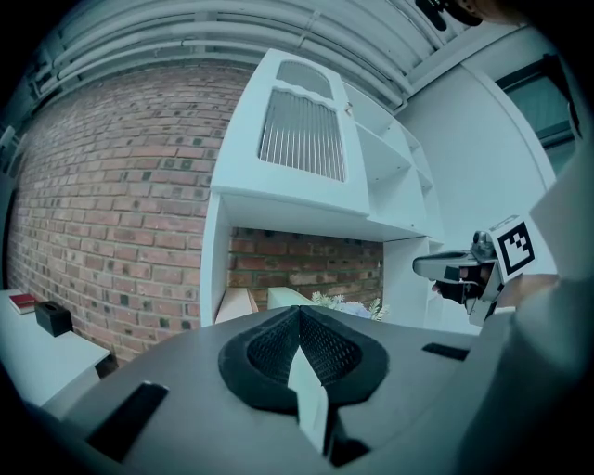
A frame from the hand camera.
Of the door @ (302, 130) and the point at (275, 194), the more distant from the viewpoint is the door @ (302, 130).
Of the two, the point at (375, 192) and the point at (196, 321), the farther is the point at (375, 192).
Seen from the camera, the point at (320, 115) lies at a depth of 11.2 inches.
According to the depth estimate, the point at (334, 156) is 10.8 inches from the camera.
